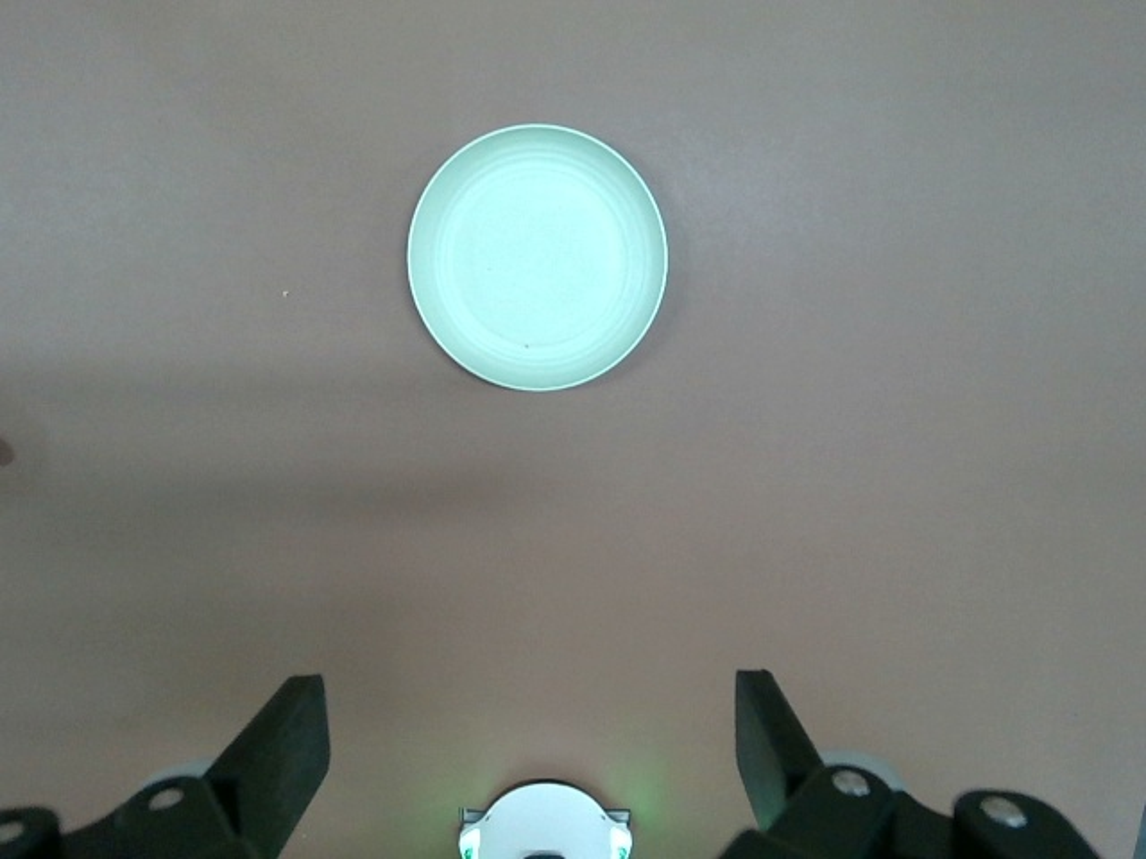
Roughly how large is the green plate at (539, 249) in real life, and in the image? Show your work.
True size: about 22.6 cm
Edge pixels: (538, 126), (538, 389)
Apparent size = 389 - 126 = 263 px
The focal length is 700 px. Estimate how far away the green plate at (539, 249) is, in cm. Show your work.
Distance = focal length * true size / apparent size = 700 * 22.6 / 263 = 60.2 cm
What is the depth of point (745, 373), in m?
0.648
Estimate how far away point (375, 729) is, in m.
0.726
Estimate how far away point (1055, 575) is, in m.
0.701
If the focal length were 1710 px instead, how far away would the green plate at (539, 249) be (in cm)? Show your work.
Distance = focal length * true size / apparent size = 1710 * 22.6 / 263 = 146.9 cm
